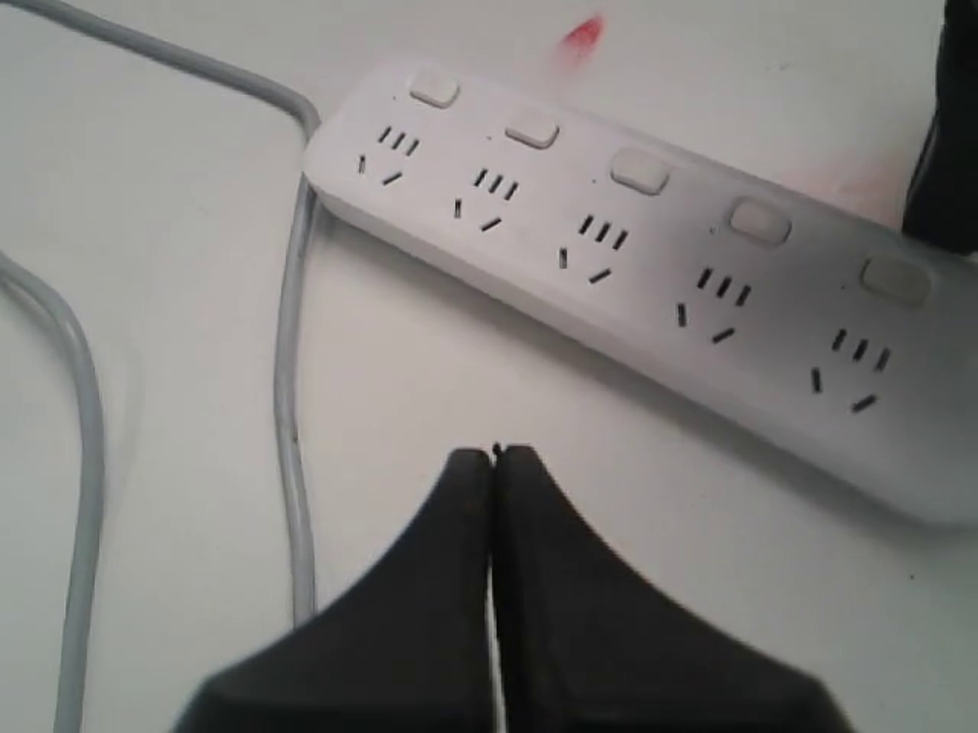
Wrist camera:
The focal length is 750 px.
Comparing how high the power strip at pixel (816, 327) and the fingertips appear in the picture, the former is higher.
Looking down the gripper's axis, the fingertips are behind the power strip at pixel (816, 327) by 10.4 centimeters.
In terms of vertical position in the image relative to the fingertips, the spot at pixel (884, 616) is further down.
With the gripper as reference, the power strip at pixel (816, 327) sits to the right.
